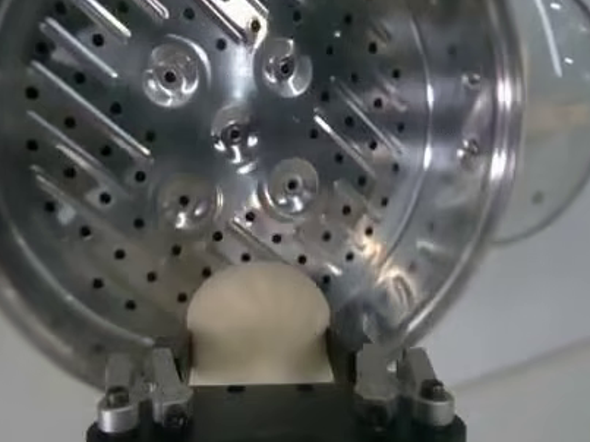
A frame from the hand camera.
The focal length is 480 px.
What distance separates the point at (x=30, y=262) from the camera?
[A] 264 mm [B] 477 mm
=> A
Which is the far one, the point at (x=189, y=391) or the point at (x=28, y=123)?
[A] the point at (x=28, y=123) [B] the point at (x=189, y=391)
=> A
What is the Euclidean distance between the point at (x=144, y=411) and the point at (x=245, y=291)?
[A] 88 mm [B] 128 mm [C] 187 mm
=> A
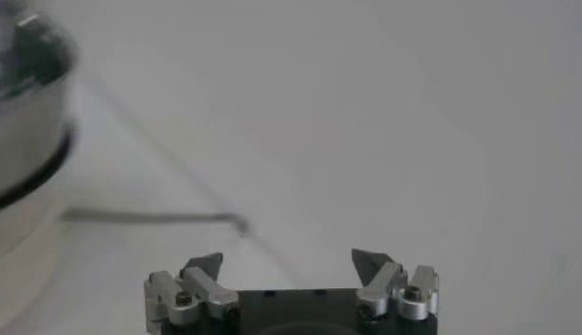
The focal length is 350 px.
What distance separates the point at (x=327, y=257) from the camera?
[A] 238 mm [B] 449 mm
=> B
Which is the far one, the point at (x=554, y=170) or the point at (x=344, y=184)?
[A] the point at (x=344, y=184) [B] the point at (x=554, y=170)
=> A
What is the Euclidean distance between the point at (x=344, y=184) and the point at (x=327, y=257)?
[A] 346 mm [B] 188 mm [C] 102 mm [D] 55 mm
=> C
